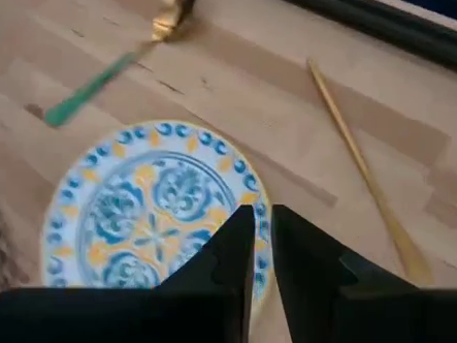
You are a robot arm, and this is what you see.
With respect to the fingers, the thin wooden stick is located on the right.
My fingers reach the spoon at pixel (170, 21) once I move 2.6 inches left, 2.7 inches up and 9.7 inches forward.
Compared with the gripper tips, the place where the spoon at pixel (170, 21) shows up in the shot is higher.
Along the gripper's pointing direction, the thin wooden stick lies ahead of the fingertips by 4.1 inches.
